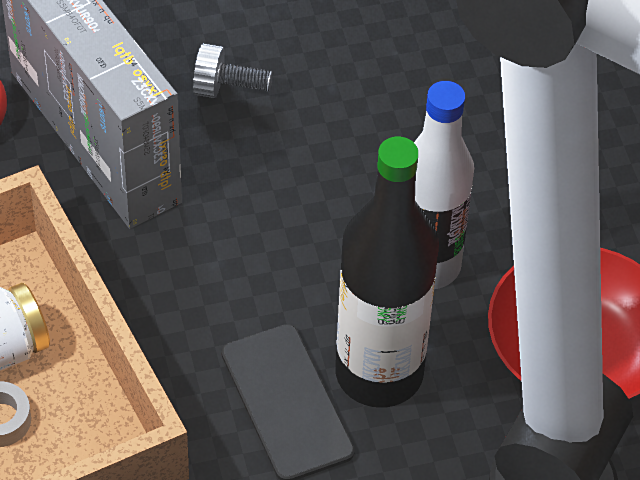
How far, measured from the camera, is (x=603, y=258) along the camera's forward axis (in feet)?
6.34

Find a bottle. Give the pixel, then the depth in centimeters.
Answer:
(445,176), 182.3 centimeters

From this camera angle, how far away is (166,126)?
189.4cm

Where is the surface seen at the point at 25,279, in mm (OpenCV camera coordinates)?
(-257, 35, 1937)

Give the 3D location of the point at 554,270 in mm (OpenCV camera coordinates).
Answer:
(163, 21, 1537)

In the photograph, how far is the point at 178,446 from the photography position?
177.8cm

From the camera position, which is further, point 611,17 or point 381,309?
point 381,309

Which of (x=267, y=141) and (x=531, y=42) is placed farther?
(x=267, y=141)

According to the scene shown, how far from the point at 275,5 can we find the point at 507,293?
40.7 cm

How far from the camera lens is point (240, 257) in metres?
1.96

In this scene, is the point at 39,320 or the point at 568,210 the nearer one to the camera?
the point at 568,210

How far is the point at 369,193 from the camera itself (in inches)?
78.95

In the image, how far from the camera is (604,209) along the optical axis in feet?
6.57

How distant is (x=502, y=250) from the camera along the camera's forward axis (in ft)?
6.47

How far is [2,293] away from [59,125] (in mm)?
224

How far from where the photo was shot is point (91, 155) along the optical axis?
1.97 m

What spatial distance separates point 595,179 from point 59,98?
25.47 inches

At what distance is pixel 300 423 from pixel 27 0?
43.9 centimetres
